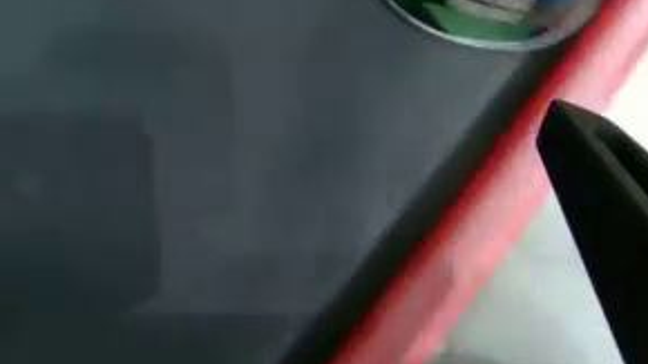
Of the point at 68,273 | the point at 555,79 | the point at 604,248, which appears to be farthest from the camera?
the point at 555,79

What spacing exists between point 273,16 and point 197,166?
0.157 feet

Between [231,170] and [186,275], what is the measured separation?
0.03m

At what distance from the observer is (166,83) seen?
18.2cm

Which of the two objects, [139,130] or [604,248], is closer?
[604,248]

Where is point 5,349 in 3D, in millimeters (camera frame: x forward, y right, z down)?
(152, -69, 37)

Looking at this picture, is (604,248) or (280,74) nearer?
(604,248)

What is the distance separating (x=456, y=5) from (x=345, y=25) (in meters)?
0.03

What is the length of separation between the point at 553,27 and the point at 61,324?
0.14 m

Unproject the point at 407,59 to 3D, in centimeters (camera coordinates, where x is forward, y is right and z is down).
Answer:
(19.4, 2.1, -3.2)

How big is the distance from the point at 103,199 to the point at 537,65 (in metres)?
0.12

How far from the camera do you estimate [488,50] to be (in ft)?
0.65

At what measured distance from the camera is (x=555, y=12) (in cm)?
19.1

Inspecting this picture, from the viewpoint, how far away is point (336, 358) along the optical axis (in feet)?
0.55

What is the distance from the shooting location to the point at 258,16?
0.636ft

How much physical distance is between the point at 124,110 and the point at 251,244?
4.7 centimetres

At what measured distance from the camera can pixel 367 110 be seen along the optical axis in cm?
18.6

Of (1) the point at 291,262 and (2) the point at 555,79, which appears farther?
(2) the point at 555,79

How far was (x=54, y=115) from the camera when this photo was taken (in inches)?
6.89

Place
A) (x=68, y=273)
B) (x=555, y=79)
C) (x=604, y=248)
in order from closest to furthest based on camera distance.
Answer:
(x=604, y=248), (x=68, y=273), (x=555, y=79)

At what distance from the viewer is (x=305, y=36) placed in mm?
193

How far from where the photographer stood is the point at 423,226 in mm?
179

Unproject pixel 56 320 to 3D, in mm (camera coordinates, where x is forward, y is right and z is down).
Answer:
(157, -59, 31)
